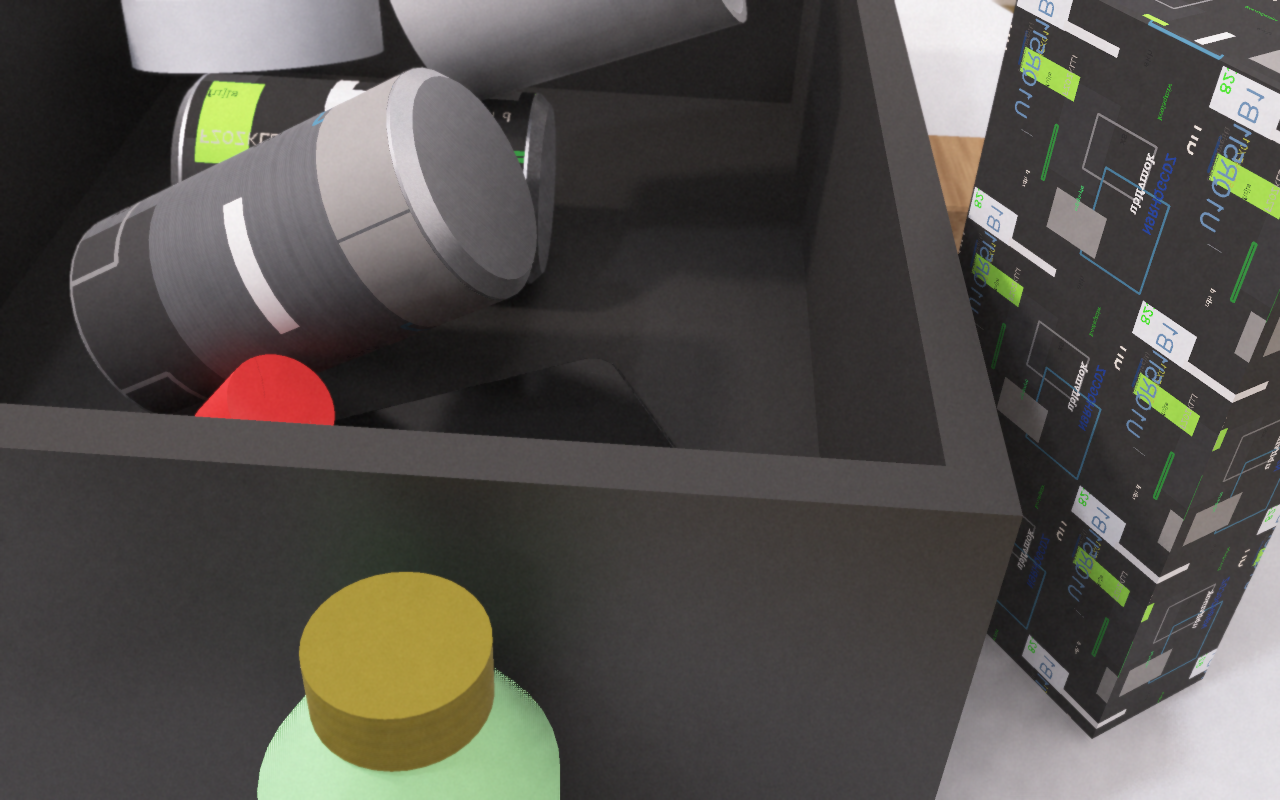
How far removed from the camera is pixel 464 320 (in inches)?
18.02

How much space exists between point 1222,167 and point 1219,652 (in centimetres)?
16.3

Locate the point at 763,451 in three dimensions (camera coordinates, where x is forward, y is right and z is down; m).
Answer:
(0.411, 0.038, 0.016)

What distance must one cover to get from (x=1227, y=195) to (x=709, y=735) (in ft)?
0.474

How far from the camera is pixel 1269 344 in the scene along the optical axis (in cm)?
25.8

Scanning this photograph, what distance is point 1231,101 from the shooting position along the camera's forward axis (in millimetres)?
245

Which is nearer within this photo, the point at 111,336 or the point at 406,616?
the point at 406,616

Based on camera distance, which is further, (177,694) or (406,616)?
(177,694)

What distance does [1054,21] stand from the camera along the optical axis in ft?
0.906

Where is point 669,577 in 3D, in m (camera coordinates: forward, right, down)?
(0.236, 0.005, 0.032)

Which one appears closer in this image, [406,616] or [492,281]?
[406,616]

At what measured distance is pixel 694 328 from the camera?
0.460m

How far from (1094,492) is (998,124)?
0.087 meters

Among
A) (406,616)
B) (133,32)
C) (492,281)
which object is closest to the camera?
(406,616)

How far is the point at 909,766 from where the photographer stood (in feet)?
0.874

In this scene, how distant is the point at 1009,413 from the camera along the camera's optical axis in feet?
1.065

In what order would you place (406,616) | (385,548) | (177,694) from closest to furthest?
(406,616)
(385,548)
(177,694)

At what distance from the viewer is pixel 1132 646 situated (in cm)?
31.2

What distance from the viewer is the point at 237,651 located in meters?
0.255

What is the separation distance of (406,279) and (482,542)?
12.7cm

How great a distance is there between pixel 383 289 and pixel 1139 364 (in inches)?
7.30

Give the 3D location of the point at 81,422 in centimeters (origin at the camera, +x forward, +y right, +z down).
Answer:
(23.0, -9.7, 0.4)

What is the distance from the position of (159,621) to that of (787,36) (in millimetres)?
414
